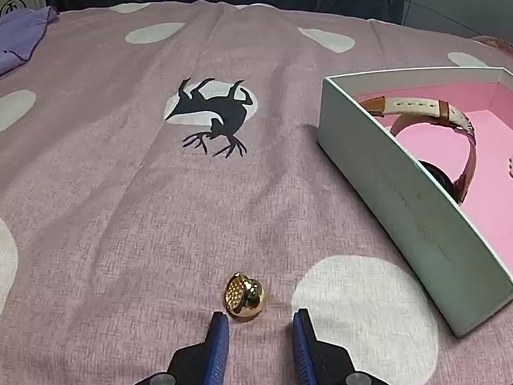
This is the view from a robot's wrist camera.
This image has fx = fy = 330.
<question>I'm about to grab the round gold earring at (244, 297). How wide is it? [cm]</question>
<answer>~1.6 centimeters</answer>
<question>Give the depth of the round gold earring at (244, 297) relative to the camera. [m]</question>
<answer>~0.126 meters</answer>
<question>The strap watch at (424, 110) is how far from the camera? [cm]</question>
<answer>~14.0 centimeters</answer>
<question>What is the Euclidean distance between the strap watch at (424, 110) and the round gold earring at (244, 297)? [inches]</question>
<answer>~4.8 inches</answer>
